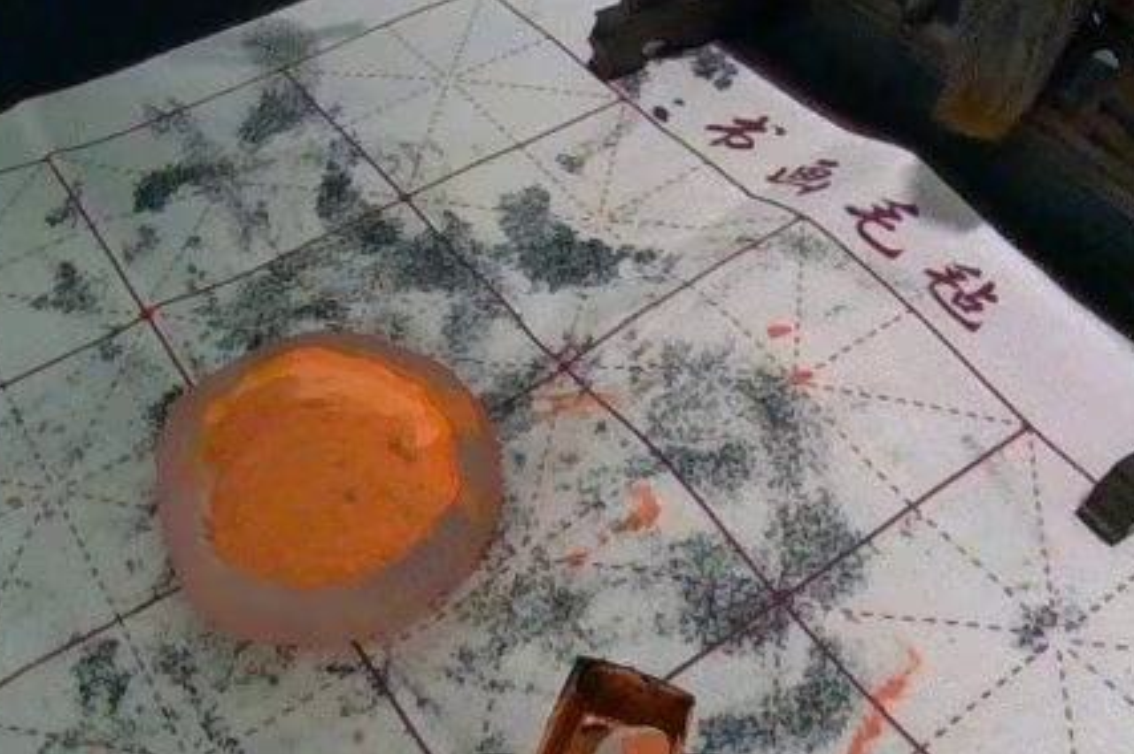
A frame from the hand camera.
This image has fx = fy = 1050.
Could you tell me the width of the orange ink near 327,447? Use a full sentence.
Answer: The orange ink near 327,447 is approximately 68 mm in width.
